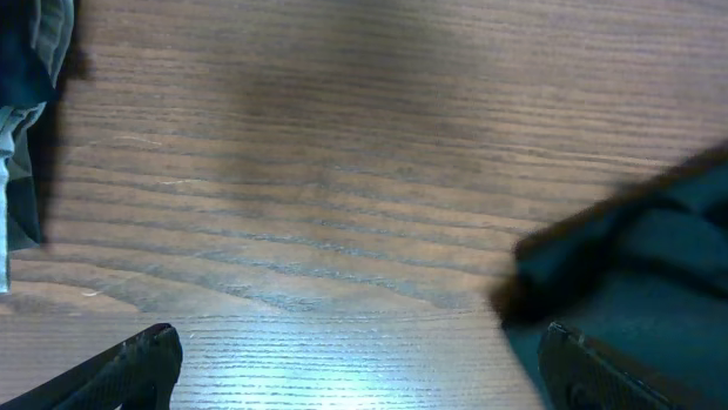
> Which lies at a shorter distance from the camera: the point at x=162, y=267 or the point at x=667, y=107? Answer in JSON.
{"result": "point at x=162, y=267"}
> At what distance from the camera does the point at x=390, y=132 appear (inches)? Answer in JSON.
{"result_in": 8.6}
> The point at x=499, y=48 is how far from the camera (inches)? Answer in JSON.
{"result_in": 9.0}
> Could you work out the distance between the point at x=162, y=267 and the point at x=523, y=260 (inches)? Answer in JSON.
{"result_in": 8.0}
